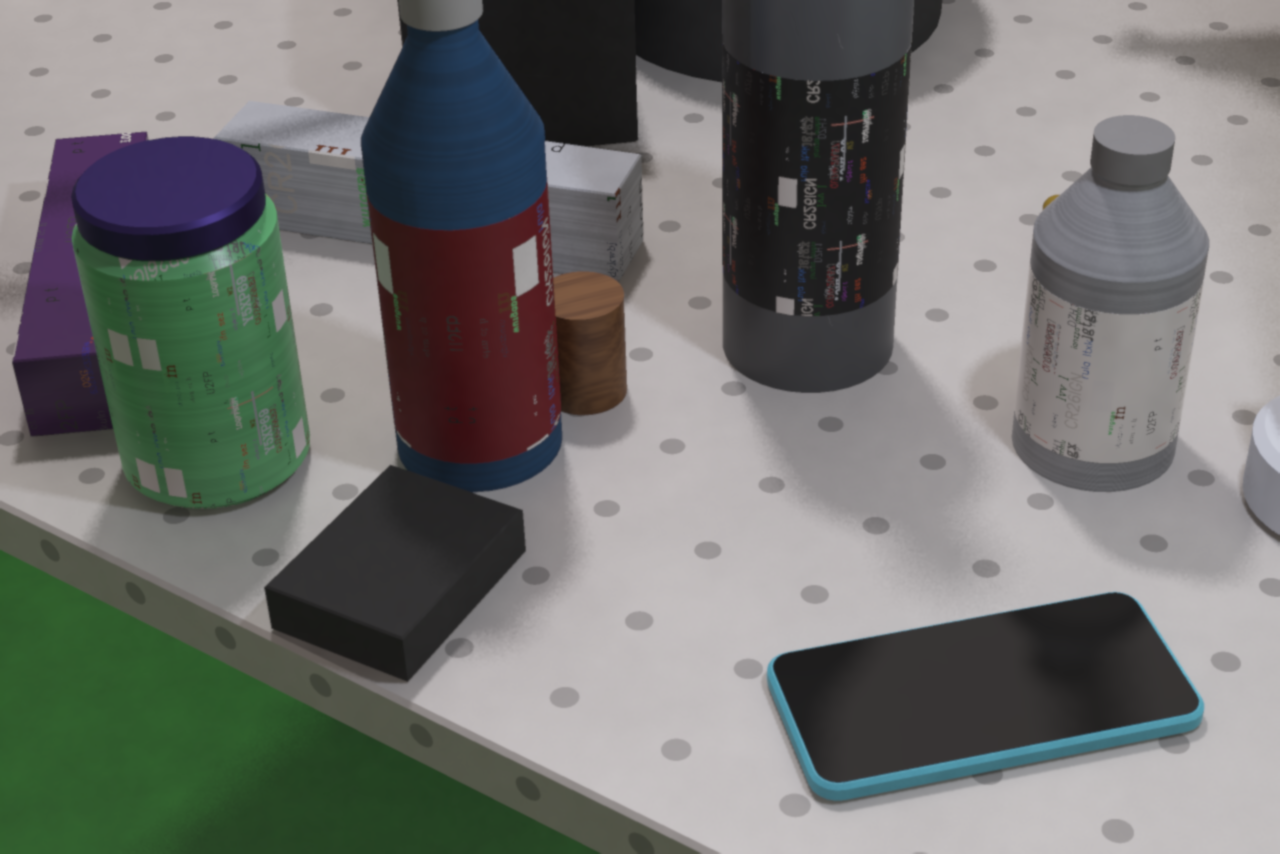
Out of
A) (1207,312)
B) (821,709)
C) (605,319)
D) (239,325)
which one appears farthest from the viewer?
(1207,312)

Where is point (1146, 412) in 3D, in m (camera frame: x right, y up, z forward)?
(0.199, 0.006, 0.817)

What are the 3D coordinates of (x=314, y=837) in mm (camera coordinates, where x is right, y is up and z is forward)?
(-286, -361, 1832)

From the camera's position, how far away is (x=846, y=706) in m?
0.735

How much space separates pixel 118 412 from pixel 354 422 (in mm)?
107

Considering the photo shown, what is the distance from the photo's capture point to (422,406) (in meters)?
0.829

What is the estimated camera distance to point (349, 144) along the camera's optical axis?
0.983 m

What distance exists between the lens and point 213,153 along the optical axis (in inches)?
31.69

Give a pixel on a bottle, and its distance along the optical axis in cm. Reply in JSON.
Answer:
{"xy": [463, 256], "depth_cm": 78.0}

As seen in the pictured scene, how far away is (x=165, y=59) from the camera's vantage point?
1.162 metres

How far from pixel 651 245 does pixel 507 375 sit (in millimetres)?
197

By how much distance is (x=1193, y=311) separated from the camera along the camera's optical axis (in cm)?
80.2

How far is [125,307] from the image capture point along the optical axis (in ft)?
2.563

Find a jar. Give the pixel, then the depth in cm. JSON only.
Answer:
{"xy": [191, 320], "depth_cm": 78.3}

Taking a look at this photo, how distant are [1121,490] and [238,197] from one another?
367 mm

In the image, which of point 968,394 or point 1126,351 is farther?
point 968,394

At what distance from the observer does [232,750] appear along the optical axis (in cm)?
191.9

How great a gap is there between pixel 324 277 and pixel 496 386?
193mm

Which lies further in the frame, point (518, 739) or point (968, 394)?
point (968, 394)
